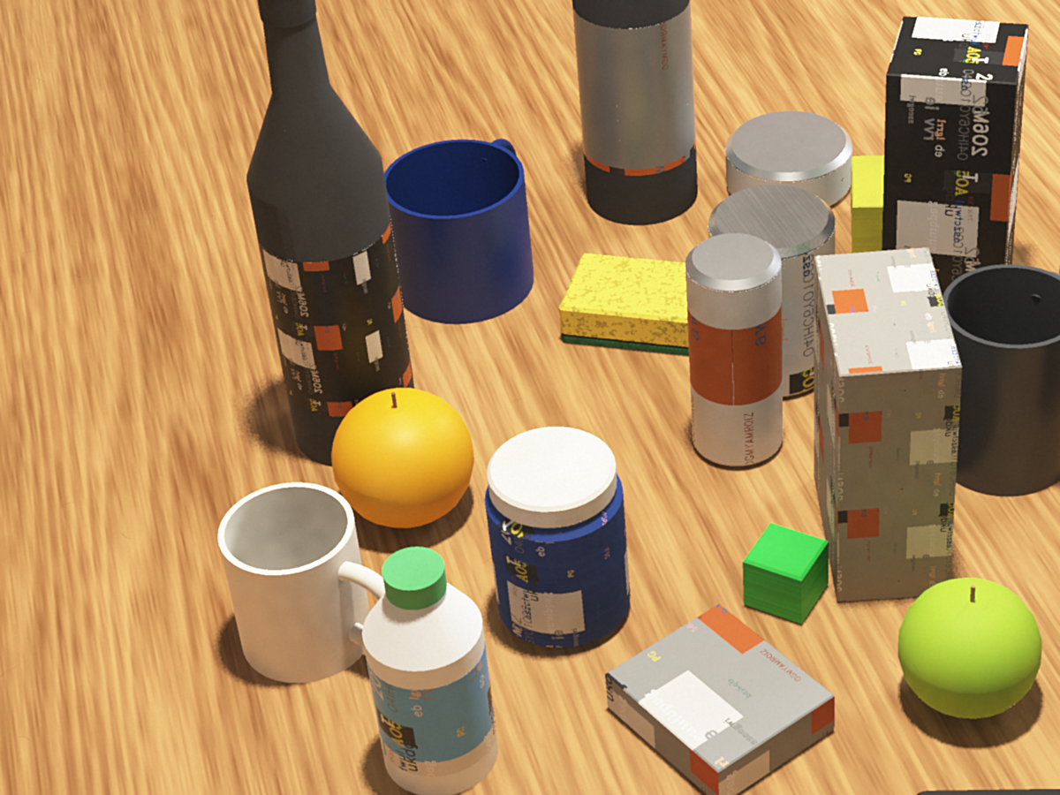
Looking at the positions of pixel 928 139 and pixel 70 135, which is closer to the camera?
pixel 928 139

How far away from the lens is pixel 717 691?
3.682ft

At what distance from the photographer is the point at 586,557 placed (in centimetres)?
114.7

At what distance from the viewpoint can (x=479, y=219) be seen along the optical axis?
4.519 ft

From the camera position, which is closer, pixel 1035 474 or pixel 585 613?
pixel 585 613

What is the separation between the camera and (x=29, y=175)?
1605mm

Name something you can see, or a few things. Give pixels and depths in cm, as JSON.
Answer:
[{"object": "can", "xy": [791, 155], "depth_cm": 148.3}, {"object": "mug", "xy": [304, 601], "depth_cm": 115.0}]

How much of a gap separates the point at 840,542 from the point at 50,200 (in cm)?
68.0

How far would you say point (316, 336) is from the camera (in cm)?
126.1

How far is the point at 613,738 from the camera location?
44.80 inches

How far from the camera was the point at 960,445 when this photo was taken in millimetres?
1250

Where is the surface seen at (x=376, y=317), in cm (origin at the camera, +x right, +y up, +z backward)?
(-8.7, 4.5, -126.4)

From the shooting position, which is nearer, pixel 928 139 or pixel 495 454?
pixel 495 454

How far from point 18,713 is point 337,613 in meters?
0.181

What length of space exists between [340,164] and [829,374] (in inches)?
11.30

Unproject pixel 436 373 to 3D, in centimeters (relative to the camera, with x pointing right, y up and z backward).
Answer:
(-5.8, 1.5, -138.6)

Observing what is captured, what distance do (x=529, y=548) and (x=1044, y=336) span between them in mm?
337

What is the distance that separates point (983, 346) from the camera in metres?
1.197
